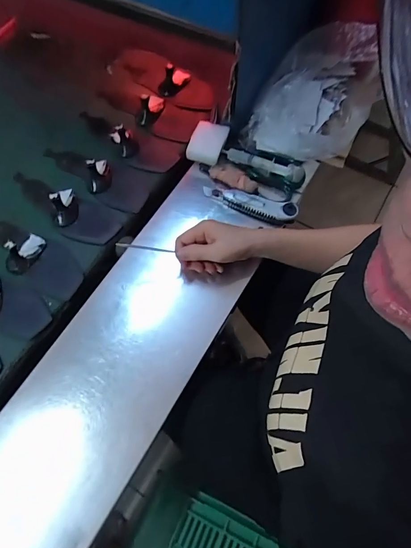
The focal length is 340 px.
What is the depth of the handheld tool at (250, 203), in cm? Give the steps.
Edges: (203, 193), (298, 214)
Real size across the line of sight ≈ 16.2 cm
Size in pixels = √((298 − 203)² + (214 − 193)²) = 97 px
Depth = focal length × real size / size in pixels = 340 × 16.2 / 97 = 56.8 cm
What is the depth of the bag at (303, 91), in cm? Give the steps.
Edges: (364, 23), (283, 156)
Real size across the line of sight ≈ 28.5 cm
Size in pixels = √((364 − 283)² + (156 − 23)²) = 156 px
Depth = focal length × real size / size in pixels = 340 × 28.5 / 156 = 62.1 cm
